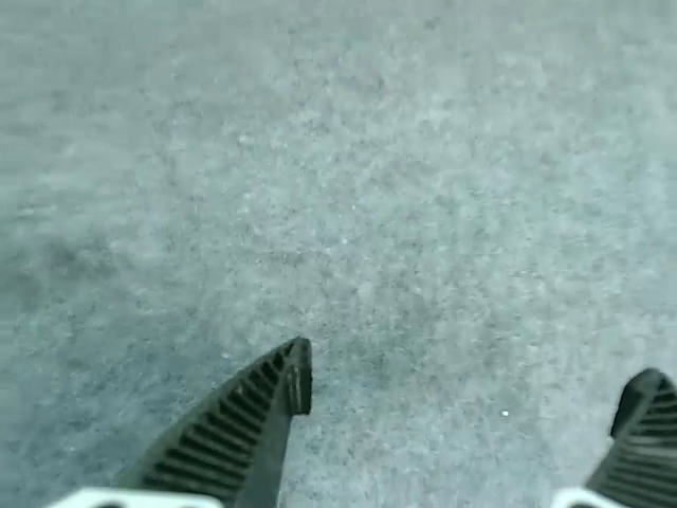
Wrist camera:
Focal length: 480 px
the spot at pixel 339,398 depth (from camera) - 0.180 m
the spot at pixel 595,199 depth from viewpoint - 0.213 m
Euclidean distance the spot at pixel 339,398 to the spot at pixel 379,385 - 0.016 m
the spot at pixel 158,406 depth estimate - 0.179 m
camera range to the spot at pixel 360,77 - 0.237 m
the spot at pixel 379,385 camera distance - 0.182 m
